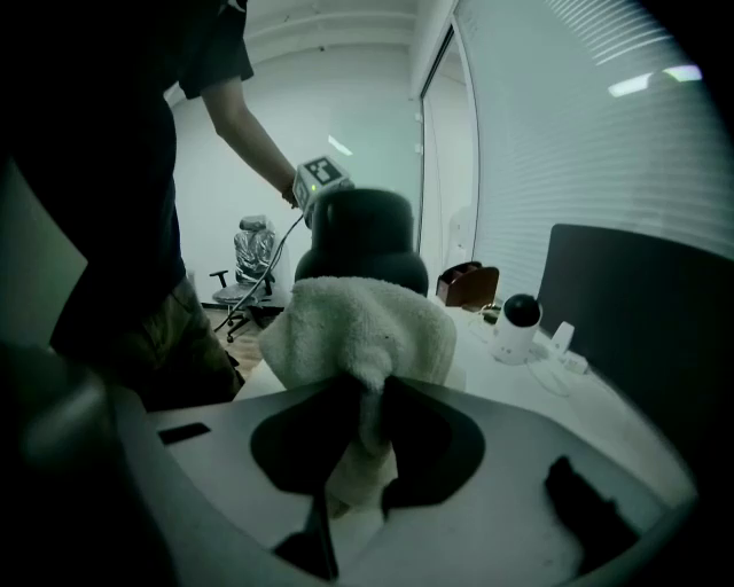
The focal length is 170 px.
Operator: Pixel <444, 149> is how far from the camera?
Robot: 1.437 m
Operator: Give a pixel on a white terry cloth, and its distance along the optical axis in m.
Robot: <368, 330>, 0.097 m
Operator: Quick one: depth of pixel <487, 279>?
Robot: 0.441 m
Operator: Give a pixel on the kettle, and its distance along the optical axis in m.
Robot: no kettle in this image
